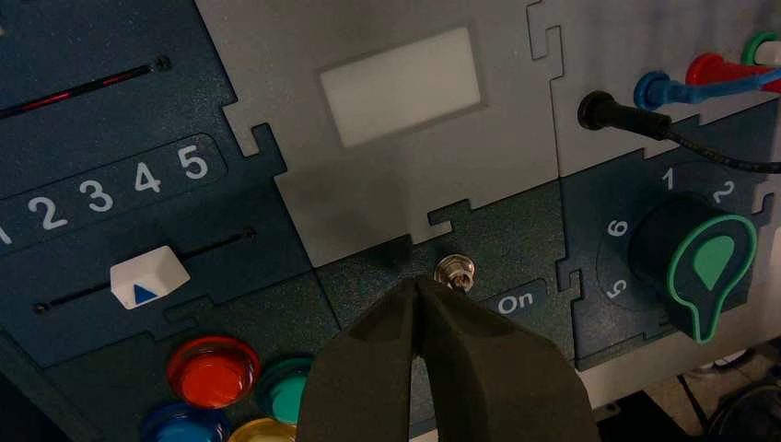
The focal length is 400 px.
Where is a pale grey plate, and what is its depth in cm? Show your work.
Location: (402, 84)
Endpoints: (235, 133), (553, 133)
Apparent size = 553 − 235 = 318 px
Actual size ≈ 10.9 cm
Distance = focal length × actual size ÷ apparent size = 400 × 10.9 ÷ 318 = 13.7 cm
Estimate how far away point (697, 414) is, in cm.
43.9
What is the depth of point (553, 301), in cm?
17.7
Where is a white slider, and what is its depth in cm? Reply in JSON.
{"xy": [146, 275], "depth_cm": 11.6}
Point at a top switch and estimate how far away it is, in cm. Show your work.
Location: (455, 272)
Endpoints: (437, 265), (475, 277)
Apparent size = √((475 − 437)² + (277 − 265)²) = 40 px
Actual size ≈ 1.6 cm
Distance = focal length × actual size ÷ apparent size = 400 × 1.6 ÷ 40 = 16.0 cm
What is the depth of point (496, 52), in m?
0.13
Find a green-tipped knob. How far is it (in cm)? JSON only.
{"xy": [707, 268], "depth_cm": 16.0}
